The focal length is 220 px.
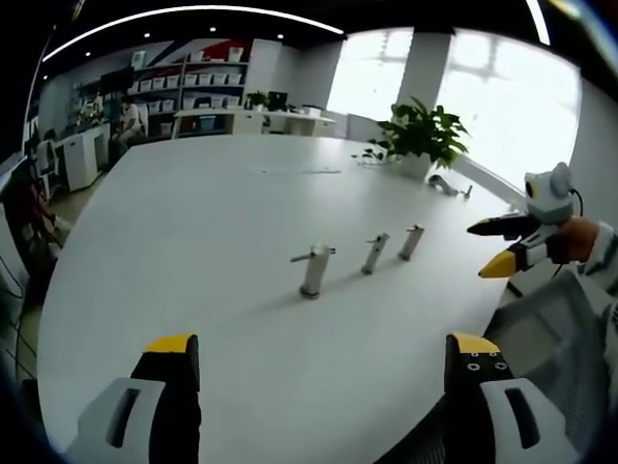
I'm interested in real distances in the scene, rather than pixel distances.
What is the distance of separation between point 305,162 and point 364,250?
453 mm

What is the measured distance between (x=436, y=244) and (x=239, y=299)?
388mm

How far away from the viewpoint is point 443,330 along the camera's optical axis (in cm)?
22.0

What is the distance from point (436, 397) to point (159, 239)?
40.6 cm

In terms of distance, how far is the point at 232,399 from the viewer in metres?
0.132

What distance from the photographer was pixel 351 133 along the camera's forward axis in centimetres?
162.4

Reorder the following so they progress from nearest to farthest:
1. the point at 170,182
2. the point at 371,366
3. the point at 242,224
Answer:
the point at 371,366 → the point at 242,224 → the point at 170,182

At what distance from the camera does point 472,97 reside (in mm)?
1611

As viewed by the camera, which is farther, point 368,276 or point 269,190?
point 269,190

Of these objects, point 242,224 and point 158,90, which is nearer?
point 242,224

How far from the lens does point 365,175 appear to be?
702mm

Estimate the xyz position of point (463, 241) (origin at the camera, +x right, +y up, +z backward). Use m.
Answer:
(0.381, -0.021, -0.444)

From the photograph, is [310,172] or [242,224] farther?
[310,172]

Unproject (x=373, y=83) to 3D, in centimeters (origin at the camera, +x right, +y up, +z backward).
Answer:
(103.2, 249.0, -291.9)

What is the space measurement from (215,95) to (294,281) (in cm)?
546.2

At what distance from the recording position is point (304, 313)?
224 millimetres

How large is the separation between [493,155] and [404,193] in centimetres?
205.0

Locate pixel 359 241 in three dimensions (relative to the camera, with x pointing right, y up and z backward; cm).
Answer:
(8.5, -1.6, -35.9)

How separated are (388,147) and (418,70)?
97.70 inches

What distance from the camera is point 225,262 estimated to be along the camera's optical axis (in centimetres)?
26.5

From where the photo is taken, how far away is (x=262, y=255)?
0.290 metres

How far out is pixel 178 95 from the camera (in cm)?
358.9

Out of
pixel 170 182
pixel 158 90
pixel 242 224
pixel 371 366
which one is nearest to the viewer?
pixel 371 366
